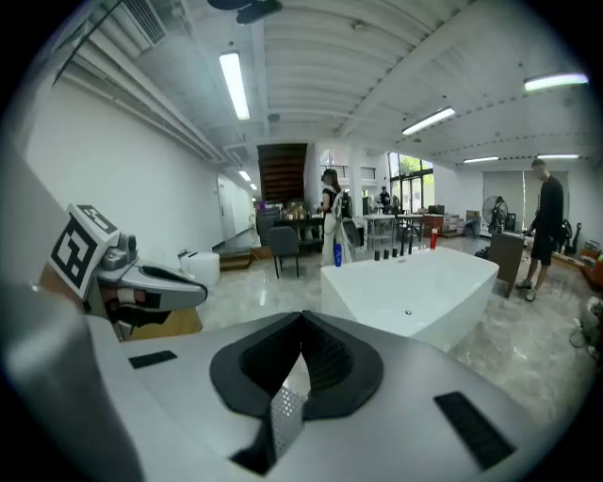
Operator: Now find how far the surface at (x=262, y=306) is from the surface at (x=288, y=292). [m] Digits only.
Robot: 0.40
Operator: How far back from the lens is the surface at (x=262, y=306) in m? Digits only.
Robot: 1.52
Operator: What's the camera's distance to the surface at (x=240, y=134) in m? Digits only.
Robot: 2.33
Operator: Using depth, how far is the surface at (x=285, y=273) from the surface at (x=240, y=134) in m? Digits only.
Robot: 2.87
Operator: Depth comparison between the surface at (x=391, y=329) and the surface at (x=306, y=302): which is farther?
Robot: surface at (x=306, y=302)
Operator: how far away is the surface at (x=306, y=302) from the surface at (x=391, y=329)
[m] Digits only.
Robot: 1.20
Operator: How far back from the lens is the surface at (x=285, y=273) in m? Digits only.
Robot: 2.37
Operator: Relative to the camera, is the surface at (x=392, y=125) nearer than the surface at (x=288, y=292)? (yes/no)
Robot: No.
